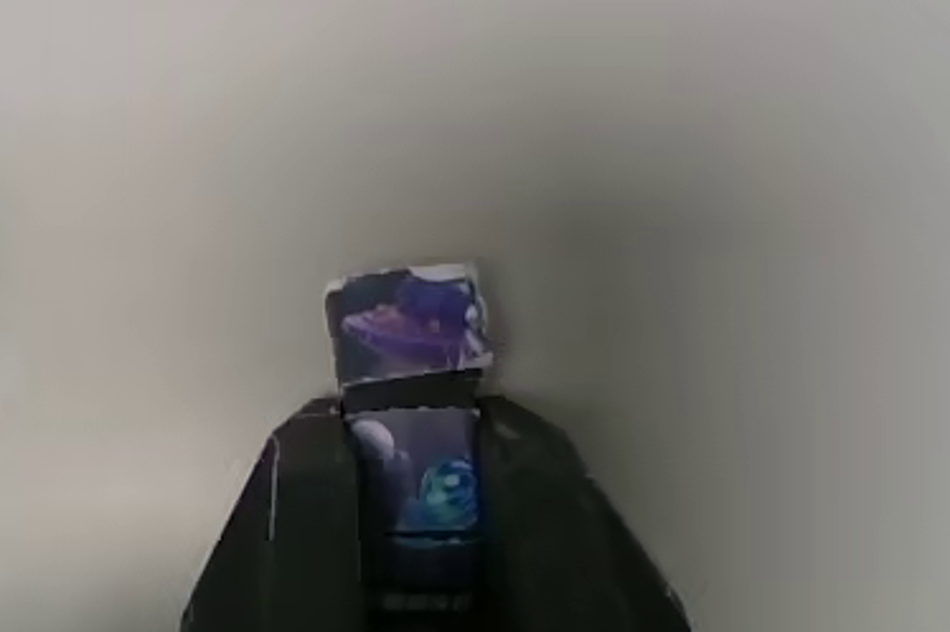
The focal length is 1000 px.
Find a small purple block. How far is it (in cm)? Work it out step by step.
Position in the image: (410, 331)
Edge pixels: (331, 332), (485, 313)
Apparent span = sqrt((485 - 331)^2 + (332 - 313)^2) = 155 px
Real span: about 1.7 cm
Distance from the camera = focal length * real span / apparent span = 1000 * 1.7 / 155 = 11.0 cm
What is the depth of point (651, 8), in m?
0.12
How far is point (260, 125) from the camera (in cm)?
11.7
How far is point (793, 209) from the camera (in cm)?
11.4
